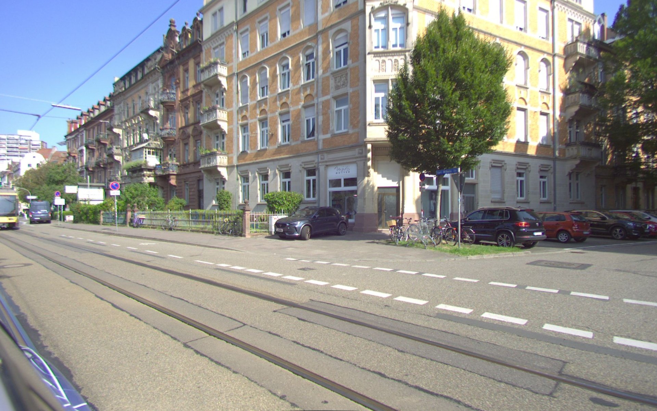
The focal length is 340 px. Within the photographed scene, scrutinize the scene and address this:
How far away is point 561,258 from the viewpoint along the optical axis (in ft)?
35.2

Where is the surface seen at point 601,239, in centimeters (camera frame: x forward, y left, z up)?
(1777, -1446, -178)

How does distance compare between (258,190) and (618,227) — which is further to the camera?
(258,190)

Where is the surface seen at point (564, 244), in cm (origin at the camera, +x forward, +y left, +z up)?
(1517, -1069, -173)

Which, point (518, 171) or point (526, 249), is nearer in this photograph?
point (526, 249)

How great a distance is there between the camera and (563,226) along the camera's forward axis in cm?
1639

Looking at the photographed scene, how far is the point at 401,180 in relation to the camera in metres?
19.5

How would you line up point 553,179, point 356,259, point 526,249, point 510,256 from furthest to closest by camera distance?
point 553,179
point 526,249
point 510,256
point 356,259

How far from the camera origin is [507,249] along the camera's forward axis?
40.1ft

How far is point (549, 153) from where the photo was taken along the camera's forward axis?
25023 mm

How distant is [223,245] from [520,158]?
20.6 meters

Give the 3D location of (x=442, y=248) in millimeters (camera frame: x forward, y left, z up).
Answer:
(12459, -4342, -1555)

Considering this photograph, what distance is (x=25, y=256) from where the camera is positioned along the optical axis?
433 inches

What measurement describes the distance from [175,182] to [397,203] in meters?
25.2

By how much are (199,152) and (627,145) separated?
1342 inches

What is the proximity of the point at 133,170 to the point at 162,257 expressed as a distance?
3116 cm

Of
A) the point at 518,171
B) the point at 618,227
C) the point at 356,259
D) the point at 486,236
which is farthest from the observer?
the point at 518,171

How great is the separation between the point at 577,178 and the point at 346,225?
68.9 feet

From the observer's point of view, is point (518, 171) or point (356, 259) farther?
point (518, 171)

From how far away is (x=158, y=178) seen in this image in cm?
3703

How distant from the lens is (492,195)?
22.5 meters

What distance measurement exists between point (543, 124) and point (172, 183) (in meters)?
33.4

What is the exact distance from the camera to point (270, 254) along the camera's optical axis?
12004 mm
